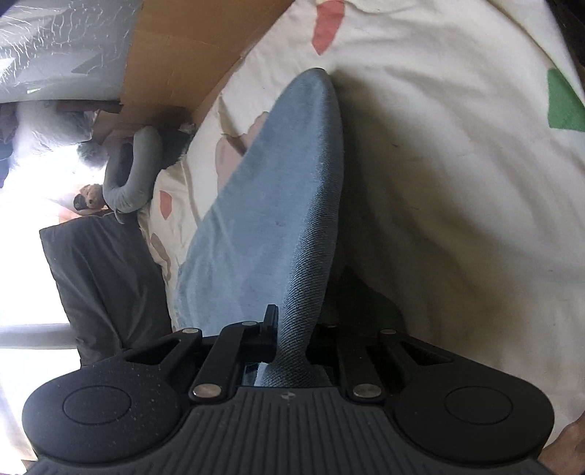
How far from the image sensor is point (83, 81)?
0.450 meters

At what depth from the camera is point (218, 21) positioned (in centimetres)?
32.8

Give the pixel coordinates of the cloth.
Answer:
(277, 204)

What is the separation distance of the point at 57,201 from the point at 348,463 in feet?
3.644

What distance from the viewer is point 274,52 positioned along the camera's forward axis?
12.17 inches

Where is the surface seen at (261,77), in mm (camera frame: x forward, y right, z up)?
(336, -40, 247)

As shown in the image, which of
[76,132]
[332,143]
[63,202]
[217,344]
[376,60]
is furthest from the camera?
[63,202]

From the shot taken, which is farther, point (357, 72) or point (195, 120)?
point (195, 120)

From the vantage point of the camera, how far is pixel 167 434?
0.135ft

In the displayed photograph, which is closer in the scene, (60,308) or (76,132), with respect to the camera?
(76,132)

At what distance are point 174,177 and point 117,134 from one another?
0.330 m

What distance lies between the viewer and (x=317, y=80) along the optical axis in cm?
20.2

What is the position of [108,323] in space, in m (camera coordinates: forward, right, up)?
(0.773, -0.625, -0.252)

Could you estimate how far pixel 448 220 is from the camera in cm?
15.1

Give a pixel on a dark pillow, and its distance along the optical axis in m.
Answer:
(106, 285), 0.772 m

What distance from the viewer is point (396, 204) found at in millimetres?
184

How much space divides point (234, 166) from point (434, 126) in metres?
0.307

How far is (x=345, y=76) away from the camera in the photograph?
0.691ft

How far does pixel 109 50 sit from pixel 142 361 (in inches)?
25.86

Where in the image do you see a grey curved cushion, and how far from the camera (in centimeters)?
(135, 171), 66.8 centimeters
